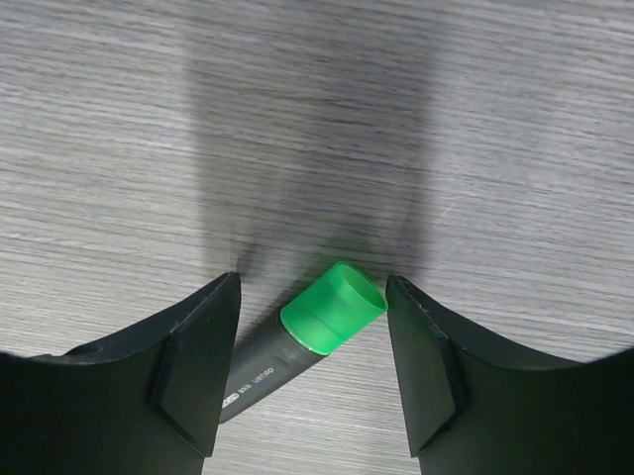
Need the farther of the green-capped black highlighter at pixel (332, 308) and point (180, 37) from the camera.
The green-capped black highlighter at pixel (332, 308)
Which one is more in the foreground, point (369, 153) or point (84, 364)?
Point (84, 364)
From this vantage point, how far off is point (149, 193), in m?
Roughly 0.139m
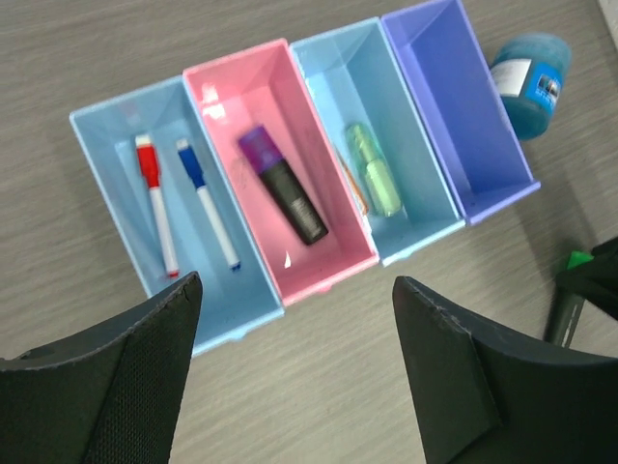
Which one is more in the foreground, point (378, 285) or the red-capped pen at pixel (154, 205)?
The red-capped pen at pixel (154, 205)
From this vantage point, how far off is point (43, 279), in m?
Roughly 0.284m
